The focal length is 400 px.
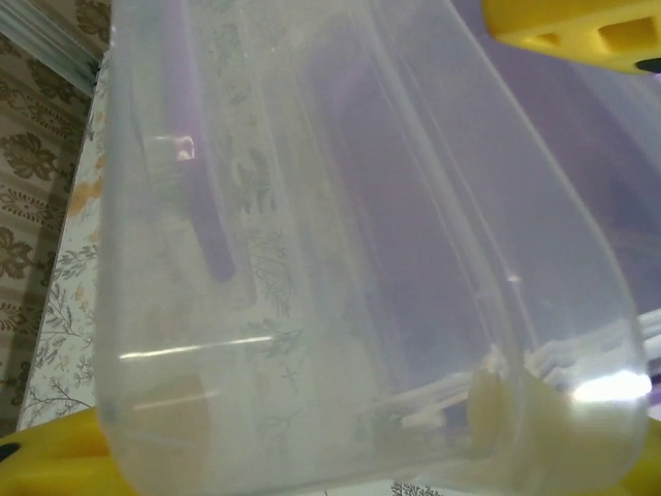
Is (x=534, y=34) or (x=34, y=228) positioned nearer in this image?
(x=534, y=34)

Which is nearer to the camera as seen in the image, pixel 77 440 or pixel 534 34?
pixel 77 440

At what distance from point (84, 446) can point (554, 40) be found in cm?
12.9

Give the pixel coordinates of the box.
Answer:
(362, 258)

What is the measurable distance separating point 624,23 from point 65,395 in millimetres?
454

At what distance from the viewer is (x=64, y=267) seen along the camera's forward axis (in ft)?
1.426

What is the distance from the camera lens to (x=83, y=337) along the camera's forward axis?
38.2 centimetres

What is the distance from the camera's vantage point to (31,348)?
472 mm

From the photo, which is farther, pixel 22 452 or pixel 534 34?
pixel 534 34

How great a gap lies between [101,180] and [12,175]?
14.6 cm

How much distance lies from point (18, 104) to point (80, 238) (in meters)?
0.244

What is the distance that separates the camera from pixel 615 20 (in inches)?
3.19

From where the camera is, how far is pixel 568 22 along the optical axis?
3.37 inches

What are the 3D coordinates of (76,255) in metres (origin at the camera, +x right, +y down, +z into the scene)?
(-0.279, 0.008, 0.433)

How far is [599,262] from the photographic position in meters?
0.271

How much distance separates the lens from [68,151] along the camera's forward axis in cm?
58.1

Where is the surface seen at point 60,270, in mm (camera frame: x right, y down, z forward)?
(-300, 24, 436)

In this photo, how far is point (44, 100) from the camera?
56.7 centimetres
